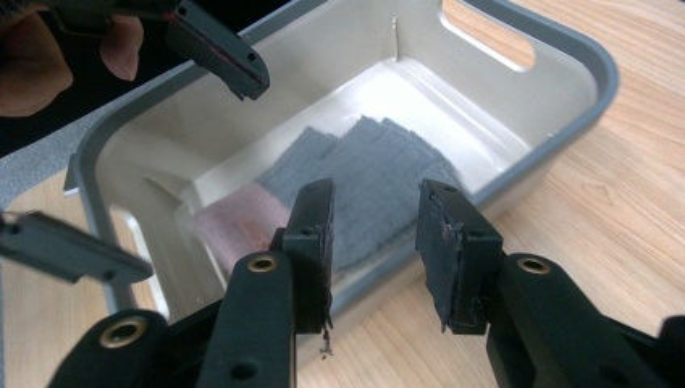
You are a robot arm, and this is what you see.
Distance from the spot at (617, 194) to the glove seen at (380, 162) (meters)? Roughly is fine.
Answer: around 0.15 metres
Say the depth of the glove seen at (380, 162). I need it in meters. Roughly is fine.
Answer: around 0.24 metres
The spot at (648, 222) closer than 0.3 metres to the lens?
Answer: yes
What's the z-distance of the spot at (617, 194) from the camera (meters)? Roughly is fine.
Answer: around 0.23 metres
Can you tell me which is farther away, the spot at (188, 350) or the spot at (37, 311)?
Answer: the spot at (37, 311)
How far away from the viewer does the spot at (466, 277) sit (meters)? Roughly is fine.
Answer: around 0.08 metres
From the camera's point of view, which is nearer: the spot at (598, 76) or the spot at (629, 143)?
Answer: the spot at (598, 76)
